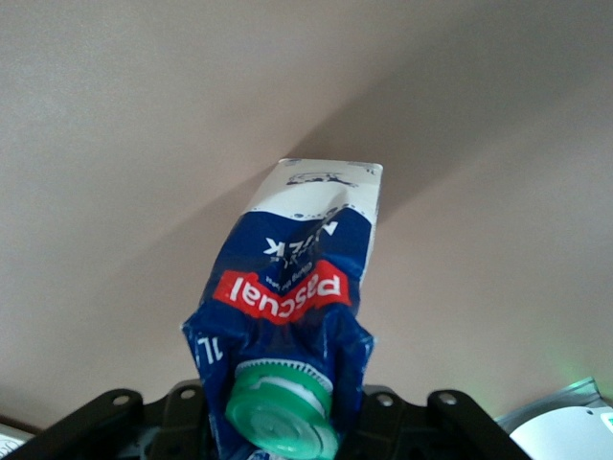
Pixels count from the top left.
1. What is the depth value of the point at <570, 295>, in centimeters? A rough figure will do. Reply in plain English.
The estimated depth of the point at <570, 295> from the camera is 40 cm.
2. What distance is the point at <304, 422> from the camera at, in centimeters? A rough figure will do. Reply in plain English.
The point at <304, 422> lies at roughly 9 cm from the camera.
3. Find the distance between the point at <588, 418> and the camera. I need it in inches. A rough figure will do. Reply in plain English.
From where the picture was taken, the point at <588, 418> is about 20 in away.
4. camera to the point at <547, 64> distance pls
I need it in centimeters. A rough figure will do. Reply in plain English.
Along the camera's viewing axis, the point at <547, 64> is 26 cm out.
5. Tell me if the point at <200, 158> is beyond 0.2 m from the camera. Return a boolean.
true
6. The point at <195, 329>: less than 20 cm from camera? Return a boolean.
true
